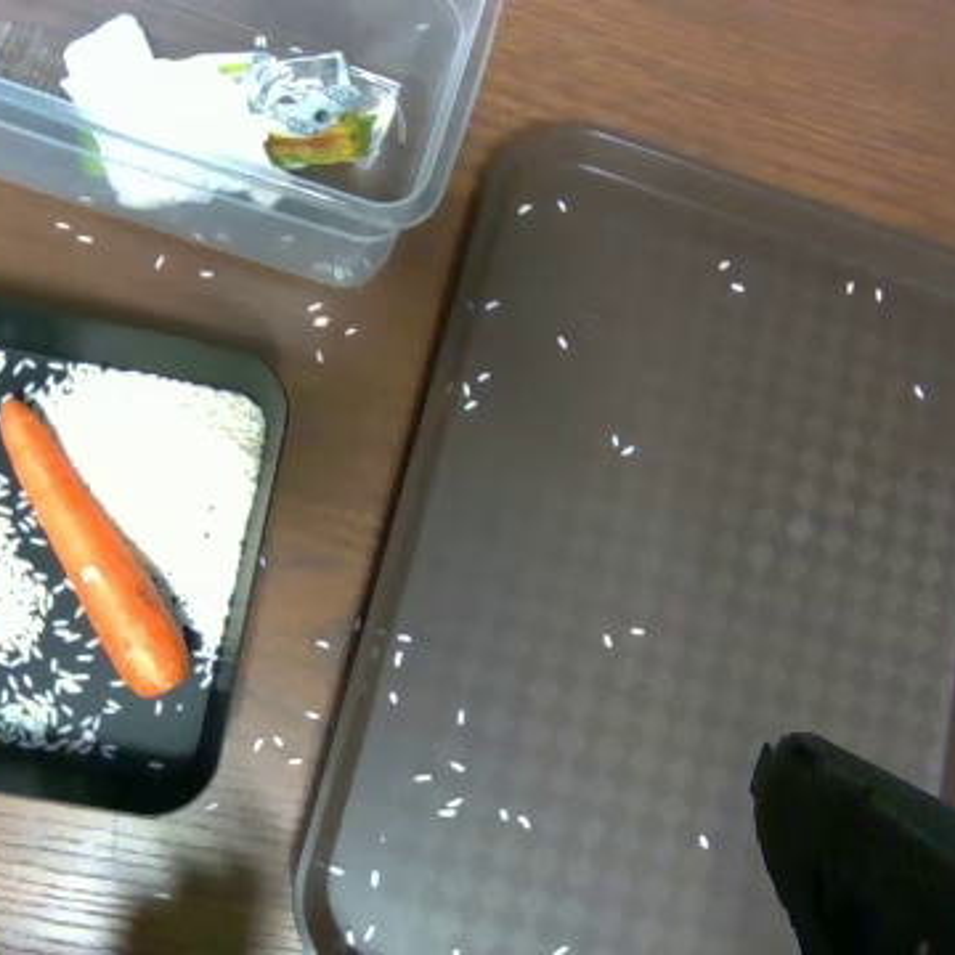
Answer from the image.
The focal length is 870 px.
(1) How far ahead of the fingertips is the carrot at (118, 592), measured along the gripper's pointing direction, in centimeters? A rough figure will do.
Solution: 22
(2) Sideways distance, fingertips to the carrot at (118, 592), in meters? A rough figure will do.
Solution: left 0.09
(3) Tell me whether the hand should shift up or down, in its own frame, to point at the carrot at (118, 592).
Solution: down
